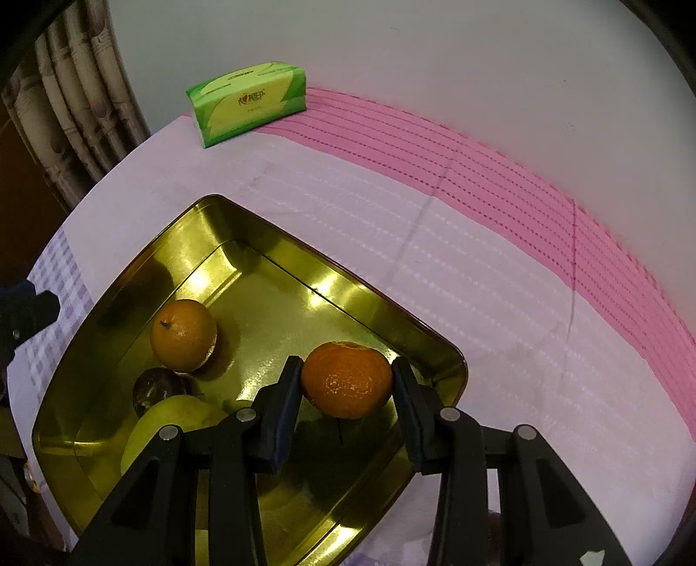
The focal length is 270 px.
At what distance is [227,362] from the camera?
0.15 m

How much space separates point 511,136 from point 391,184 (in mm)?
180

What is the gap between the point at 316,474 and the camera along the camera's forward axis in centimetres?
12.1

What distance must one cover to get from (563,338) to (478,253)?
99 millimetres

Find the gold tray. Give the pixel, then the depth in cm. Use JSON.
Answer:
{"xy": [244, 213], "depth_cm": 13.5}

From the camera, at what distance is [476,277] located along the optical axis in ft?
0.58

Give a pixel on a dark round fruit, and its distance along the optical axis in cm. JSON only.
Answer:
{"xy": [159, 391], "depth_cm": 11.5}

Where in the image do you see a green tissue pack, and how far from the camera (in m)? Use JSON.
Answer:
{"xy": [248, 102], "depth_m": 0.226}

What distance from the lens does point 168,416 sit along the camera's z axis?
82 millimetres

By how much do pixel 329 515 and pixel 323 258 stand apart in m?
0.14

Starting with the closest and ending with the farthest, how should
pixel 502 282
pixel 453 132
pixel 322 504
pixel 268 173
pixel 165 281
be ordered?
1. pixel 322 504
2. pixel 165 281
3. pixel 502 282
4. pixel 268 173
5. pixel 453 132

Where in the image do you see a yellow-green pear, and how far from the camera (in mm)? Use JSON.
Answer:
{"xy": [175, 411], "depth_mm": 86}

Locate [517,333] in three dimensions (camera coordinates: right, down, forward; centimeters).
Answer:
(12.1, 2.6, 15.9)

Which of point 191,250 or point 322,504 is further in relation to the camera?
point 191,250

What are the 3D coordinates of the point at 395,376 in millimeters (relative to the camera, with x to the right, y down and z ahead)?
(21, 33, 106)

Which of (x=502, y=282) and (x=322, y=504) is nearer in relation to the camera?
(x=322, y=504)

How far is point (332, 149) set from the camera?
237 mm

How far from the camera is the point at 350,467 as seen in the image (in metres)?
0.12

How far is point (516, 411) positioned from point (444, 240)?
13.3 cm

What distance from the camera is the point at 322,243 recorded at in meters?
0.19

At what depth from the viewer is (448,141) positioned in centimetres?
25.3

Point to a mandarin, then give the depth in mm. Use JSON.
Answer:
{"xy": [347, 380], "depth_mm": 98}
